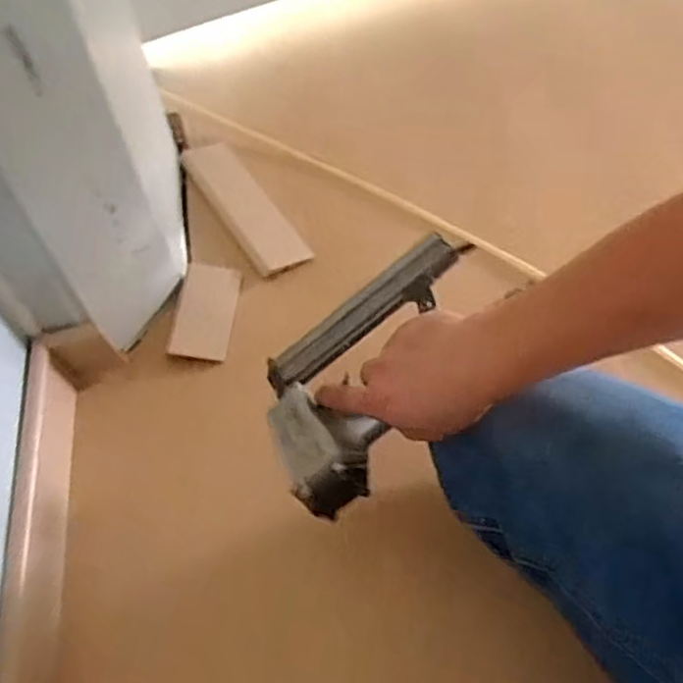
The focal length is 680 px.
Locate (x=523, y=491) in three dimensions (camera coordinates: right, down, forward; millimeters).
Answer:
(136, 112, 507)

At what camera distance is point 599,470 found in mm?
477

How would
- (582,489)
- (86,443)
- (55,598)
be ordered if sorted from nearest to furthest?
(582,489) < (55,598) < (86,443)

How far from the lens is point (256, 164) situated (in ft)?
3.13

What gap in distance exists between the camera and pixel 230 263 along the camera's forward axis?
845mm

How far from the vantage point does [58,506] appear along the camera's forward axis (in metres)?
0.67

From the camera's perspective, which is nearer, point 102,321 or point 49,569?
point 49,569

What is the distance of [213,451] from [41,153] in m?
0.32

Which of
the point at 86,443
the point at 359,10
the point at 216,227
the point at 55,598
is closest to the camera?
the point at 55,598

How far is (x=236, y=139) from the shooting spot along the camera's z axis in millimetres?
1003

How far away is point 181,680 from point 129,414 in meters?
0.26

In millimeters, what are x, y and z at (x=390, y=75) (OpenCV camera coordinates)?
(92, -502, 1277)

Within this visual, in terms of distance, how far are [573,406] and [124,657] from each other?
44.9 centimetres

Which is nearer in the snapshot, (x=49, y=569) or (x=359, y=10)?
(x=49, y=569)

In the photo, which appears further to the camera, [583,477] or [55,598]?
[55,598]

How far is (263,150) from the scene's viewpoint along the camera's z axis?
971 mm

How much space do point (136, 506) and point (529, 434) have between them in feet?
1.29

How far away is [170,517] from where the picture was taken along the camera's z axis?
2.196 feet

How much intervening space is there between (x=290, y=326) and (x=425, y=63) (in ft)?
2.30

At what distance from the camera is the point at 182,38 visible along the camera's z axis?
44.22 inches

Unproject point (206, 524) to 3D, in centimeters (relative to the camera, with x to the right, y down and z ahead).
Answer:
(-13.3, 18.0, 66.6)

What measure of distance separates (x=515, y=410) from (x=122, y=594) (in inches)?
15.90

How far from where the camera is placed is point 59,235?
2.126ft
